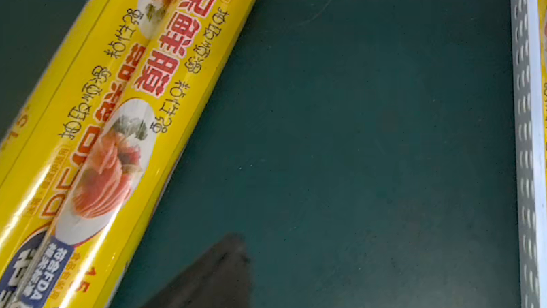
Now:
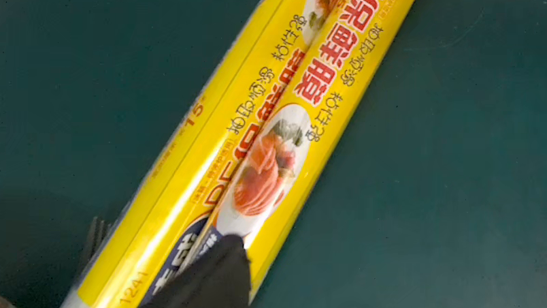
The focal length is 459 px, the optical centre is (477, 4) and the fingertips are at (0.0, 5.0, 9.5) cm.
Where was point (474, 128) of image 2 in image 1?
[337, 97]
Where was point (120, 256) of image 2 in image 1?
out of view
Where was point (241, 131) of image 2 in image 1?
[78, 136]
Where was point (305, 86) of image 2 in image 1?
[145, 79]
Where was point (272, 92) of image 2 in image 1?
[111, 91]
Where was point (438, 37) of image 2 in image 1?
[294, 15]
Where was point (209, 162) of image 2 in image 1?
[44, 173]
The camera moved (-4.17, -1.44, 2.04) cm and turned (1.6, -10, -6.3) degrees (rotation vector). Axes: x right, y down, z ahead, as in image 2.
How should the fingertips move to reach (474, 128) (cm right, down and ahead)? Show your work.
Same point in image 1: (337, 97)
Lens distortion: small
With the camera's turn undone = (337, 97) rotated by (-1.6, 10, 6.3) degrees = (411, 95)
Disparity in x = 411 - 474 = -63 px
Pixels from centre = 411 - 477 = -66 px
Depth = (focal length · move right - pixels from centre · move ahead) / disparity = (459 · (-4.17) - (-66) · 2.04) / (-63) = (-1914.03 - (-134.64)) / (-63) = -1779.39 / (-63) = 28.2 cm
Right of the camera ≈ -0.2 cm
Down from the camera ≈ 7.1 cm
Offset = (right, down, depth) - fingertips = (-0.2, 7.1, 28.2) - (0.0, 5.0, 9.5) = (-0.2, 2.1, 18.7) cm
Between the fingers? no
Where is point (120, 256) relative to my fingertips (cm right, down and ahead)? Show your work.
Same point in image 1: out of view, so can't triangulate
Depth ≈ 22.9 cm
Right of the camera ≈ -17.9 cm
Down from the camera ≈ 11.8 cm
Offset = (right, down, depth) - fingertips = (-17.9, 11.8, 22.9) - (0.0, 5.0, 9.5) = (-17.9, 6.8, 13.4) cm
Between the fingers? no
